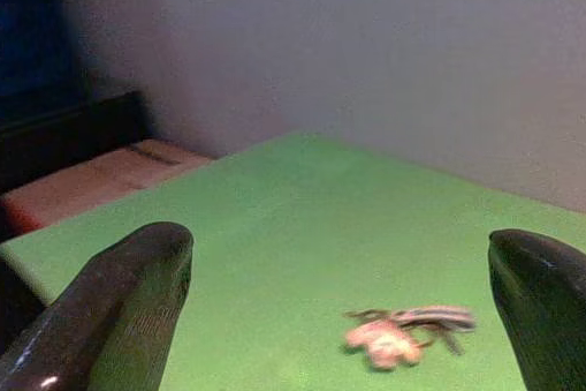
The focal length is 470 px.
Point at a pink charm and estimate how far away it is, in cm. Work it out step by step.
Position in the image: (387, 344)
Endpoints: (360, 326), (408, 364)
Size in the image = sqrt((408 - 360)^2 + (364 - 326)^2) = 61 px
Physical size: about 4.2 cm
Depth = focal length * physical size / size in the image = 470 * 4.2 / 61 = 32.4 cm
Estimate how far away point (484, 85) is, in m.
0.524
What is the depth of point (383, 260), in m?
0.442
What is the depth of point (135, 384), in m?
0.074
